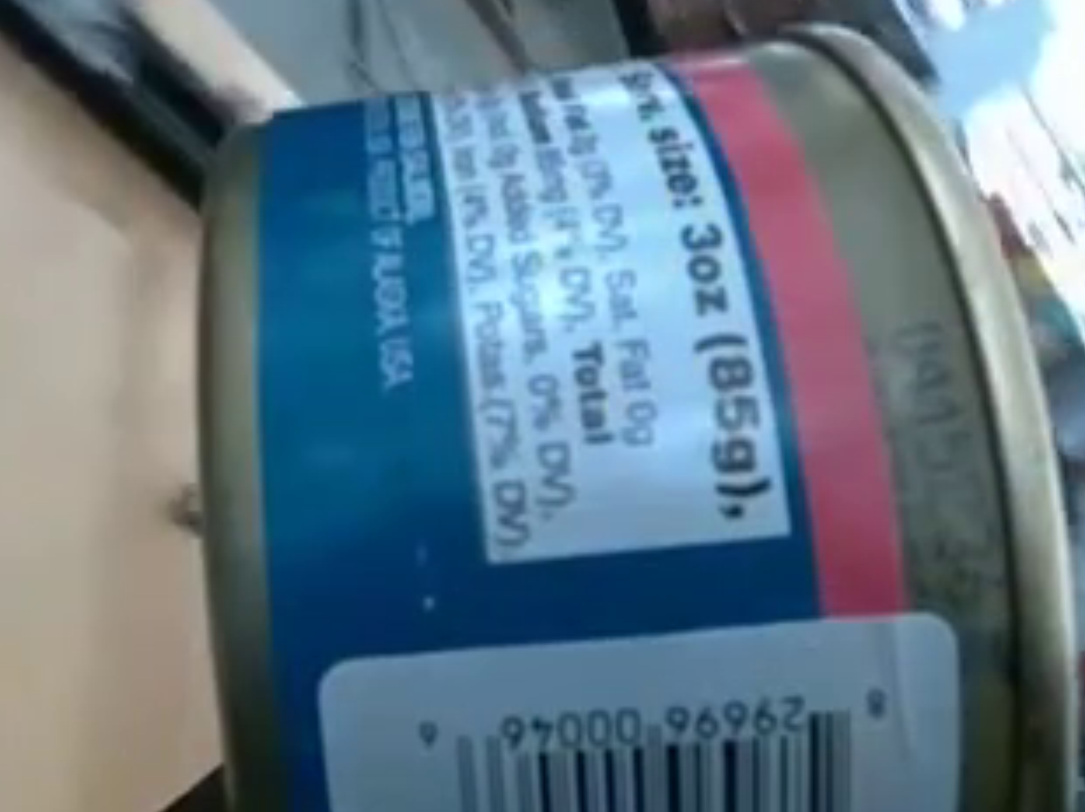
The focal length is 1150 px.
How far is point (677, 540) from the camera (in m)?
0.064
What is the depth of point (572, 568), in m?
0.064
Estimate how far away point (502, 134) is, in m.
0.075
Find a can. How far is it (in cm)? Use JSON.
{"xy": [635, 533], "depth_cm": 6.4}
